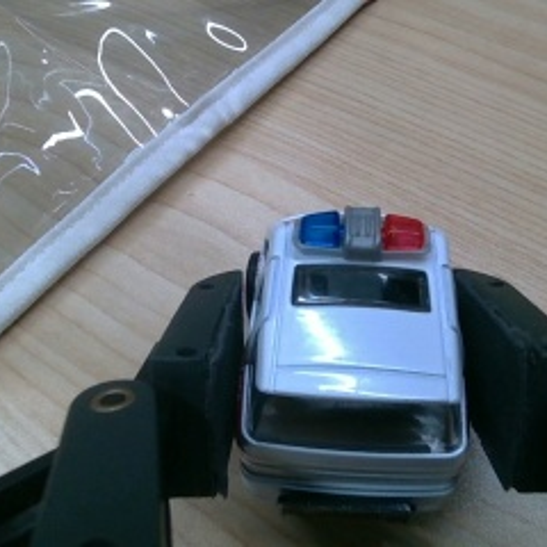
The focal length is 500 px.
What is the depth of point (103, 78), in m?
0.168
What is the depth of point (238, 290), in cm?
9.0
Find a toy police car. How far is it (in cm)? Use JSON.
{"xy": [354, 393], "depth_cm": 7.0}
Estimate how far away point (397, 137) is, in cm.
15.2
